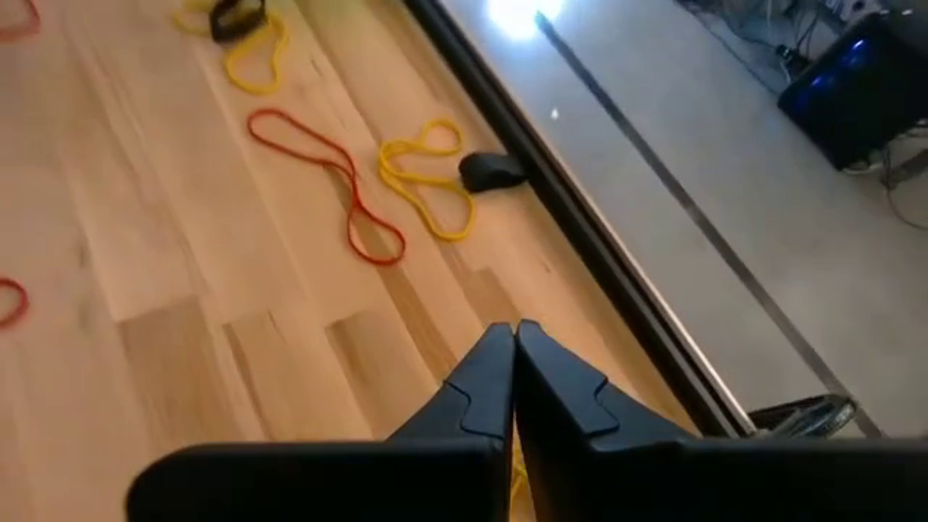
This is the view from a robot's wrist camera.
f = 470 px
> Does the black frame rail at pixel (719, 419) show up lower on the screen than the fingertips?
Yes.
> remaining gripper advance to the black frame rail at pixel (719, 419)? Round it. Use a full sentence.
Looking down the gripper's axis, the fingertips are behind the black frame rail at pixel (719, 419) by 15 cm.
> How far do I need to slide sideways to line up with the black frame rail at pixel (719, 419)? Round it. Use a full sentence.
Relative to the jaws, the side-to-side position of the black frame rail at pixel (719, 419) is 15 cm to the right.
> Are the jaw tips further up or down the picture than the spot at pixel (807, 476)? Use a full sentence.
In the picture, the jaw tips appear further up.
